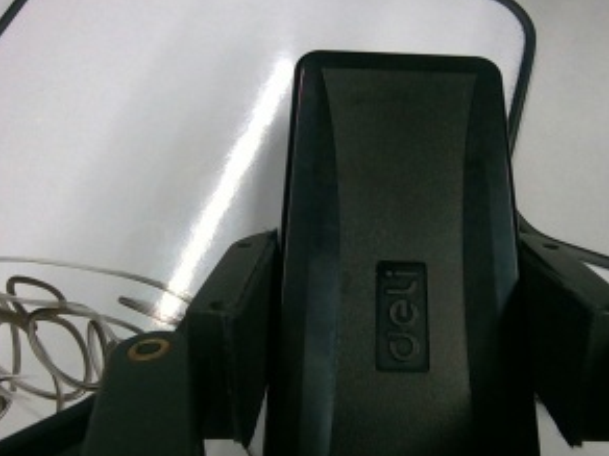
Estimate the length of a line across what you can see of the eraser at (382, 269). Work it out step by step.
Actual size ≈ 4.1 cm
Edge pixels: (284, 269), (516, 269)
Size in pixels = 516 - 284 = 232 px
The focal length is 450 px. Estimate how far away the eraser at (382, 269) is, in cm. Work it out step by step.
Distance = focal length · actual size / size in pixels = 450 · 4.1 / 232 = 8.0 cm
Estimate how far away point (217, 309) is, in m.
0.07
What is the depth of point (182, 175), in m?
0.13
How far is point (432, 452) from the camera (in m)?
0.07
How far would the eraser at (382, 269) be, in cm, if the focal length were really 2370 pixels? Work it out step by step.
Distance = focal length · actual size / size in pixels = 2370 · 4.1 / 232 = 41.9 cm
